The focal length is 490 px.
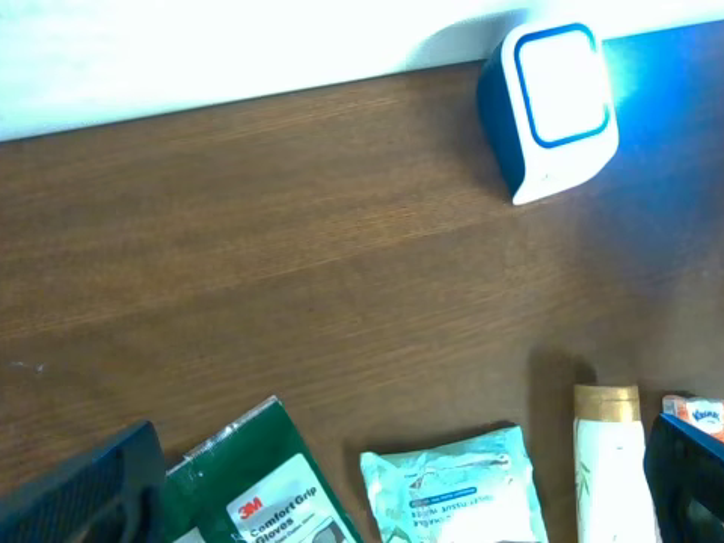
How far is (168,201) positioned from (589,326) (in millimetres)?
357

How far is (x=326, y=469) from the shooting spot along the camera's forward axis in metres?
0.36

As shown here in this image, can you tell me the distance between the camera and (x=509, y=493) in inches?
13.51

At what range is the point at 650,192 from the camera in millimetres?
438

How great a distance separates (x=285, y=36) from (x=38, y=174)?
211 mm

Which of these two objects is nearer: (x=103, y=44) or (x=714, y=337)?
(x=103, y=44)

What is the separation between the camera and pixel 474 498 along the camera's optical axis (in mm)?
336

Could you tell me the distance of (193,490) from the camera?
1.122 ft

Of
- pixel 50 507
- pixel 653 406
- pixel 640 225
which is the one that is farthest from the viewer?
pixel 640 225

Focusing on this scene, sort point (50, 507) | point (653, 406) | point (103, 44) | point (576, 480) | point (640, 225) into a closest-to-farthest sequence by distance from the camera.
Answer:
point (50, 507) → point (103, 44) → point (576, 480) → point (653, 406) → point (640, 225)

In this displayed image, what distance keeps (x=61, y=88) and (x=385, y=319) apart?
0.28 metres

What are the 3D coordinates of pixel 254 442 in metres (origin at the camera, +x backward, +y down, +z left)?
(-0.356, 0.122, 0.076)

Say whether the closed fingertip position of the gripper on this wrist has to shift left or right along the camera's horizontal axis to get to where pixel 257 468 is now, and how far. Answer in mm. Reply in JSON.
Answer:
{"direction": "left", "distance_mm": 81}

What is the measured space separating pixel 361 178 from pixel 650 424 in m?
0.32

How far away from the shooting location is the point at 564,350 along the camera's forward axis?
39.7cm

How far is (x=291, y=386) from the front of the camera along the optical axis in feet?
1.22

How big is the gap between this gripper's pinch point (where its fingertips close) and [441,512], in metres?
0.27

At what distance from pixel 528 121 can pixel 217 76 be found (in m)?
0.24

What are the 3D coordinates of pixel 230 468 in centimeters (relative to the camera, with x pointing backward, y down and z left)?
(-34.8, 13.7, 9.1)

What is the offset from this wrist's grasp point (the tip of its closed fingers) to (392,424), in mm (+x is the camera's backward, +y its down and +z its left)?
(-277, 83, -16)

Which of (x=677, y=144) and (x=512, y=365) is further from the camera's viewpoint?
(x=677, y=144)

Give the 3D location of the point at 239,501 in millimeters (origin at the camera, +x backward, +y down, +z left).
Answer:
(-341, 157, 83)

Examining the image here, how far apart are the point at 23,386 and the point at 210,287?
0.450 ft

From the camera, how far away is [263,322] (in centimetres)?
37.8

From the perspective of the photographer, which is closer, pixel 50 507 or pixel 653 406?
pixel 50 507

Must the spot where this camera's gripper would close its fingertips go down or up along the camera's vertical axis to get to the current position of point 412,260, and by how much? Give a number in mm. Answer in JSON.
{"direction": "up", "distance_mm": 43}

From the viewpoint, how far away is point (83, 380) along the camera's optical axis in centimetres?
35.8
